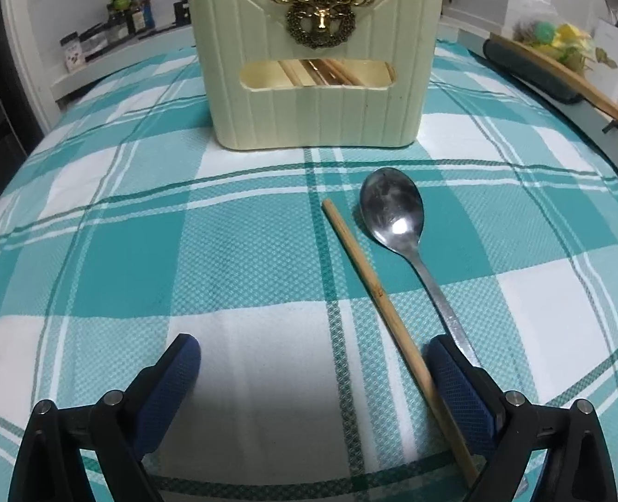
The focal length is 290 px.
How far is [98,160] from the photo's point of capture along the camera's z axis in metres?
0.211

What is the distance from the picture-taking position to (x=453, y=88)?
28.2 centimetres

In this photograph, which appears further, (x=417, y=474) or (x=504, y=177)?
(x=504, y=177)

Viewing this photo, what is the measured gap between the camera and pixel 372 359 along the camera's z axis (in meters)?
0.107

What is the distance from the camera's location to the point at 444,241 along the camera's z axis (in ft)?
0.467

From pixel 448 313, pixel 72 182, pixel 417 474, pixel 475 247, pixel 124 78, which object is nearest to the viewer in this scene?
pixel 417 474

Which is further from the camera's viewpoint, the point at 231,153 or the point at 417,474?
the point at 231,153

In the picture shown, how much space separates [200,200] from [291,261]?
0.074 meters

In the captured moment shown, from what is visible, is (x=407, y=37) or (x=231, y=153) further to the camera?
(x=231, y=153)

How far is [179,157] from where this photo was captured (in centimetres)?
19.7

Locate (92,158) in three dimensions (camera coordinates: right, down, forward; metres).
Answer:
(-0.219, -0.095, 0.216)

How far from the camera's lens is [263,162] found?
0.185m

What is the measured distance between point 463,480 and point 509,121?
333mm

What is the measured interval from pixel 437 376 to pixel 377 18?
0.596ft

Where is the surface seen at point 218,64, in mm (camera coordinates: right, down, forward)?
(-56, -115, 142)

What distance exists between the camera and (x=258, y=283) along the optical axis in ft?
0.425

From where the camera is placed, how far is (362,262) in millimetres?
131

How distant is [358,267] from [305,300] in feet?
0.096

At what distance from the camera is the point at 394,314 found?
116 mm

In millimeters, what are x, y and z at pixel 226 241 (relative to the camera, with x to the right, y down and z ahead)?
(-43, -5, 145)

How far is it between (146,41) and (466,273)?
702mm

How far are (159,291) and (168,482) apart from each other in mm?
91

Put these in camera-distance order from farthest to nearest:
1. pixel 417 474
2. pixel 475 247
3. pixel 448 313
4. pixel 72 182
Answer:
pixel 72 182 > pixel 475 247 > pixel 448 313 > pixel 417 474
